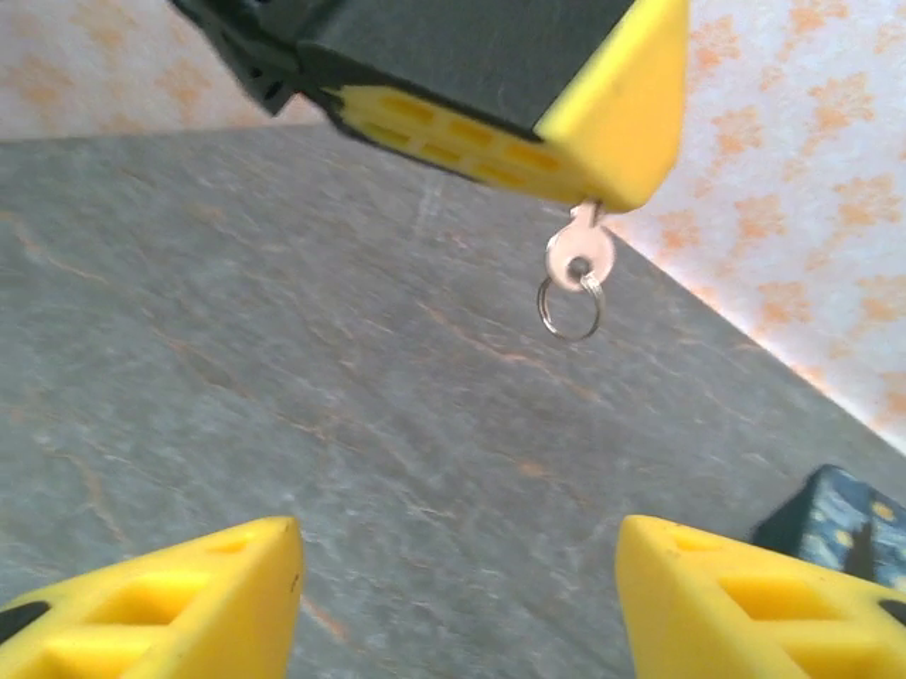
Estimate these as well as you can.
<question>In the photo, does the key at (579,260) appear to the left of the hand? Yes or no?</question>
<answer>No</answer>
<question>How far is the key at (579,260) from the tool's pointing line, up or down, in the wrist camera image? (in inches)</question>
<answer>1.4 up</answer>
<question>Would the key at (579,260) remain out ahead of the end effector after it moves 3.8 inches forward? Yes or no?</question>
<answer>No</answer>
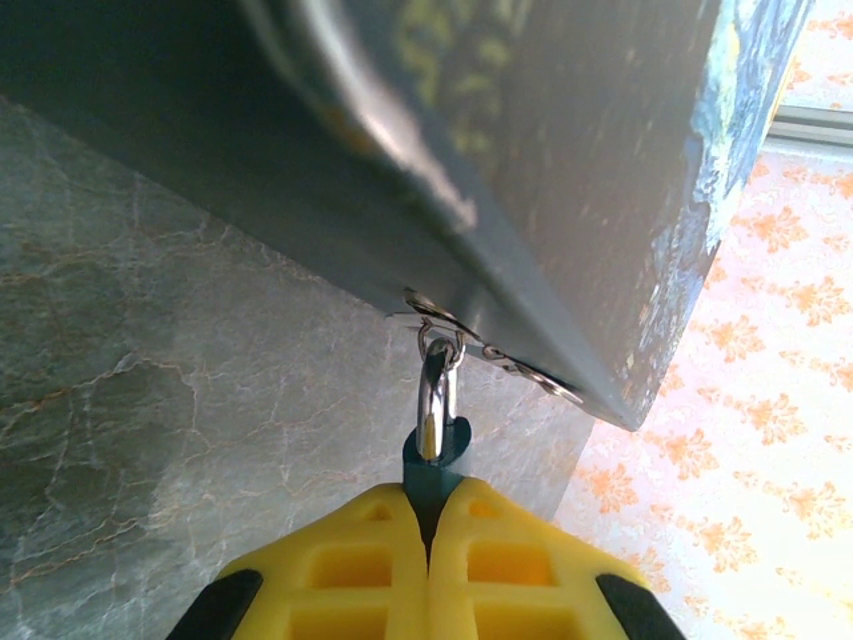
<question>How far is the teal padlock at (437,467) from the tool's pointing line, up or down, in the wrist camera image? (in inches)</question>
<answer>0.5 up</answer>
